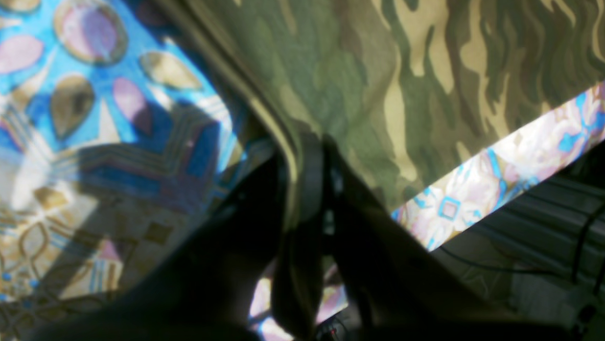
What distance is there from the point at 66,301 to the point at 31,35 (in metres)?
0.091

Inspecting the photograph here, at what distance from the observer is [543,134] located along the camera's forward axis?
0.177 m

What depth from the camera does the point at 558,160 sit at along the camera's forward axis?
18.8 cm

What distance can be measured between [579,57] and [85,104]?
25.6 cm

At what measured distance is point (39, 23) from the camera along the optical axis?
78 millimetres

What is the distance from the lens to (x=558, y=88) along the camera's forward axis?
0.557ft

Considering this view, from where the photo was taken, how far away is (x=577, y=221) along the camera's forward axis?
8.83 inches

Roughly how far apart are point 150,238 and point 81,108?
5.1cm

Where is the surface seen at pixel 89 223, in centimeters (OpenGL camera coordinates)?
(-7.5, -1.9, -10.1)

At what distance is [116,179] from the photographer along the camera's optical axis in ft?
0.326

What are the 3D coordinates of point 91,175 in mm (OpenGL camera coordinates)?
(-71, -2, -96)

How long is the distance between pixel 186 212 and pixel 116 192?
2.4 centimetres

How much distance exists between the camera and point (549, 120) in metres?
0.175

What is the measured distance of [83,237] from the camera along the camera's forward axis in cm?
10.1

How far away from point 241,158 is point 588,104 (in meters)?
0.228

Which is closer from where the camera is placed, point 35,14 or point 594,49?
point 35,14

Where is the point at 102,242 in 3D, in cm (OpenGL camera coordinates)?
(-7.3, -2.6, -10.4)

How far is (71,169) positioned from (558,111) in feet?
0.835

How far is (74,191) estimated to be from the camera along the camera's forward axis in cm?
9.6
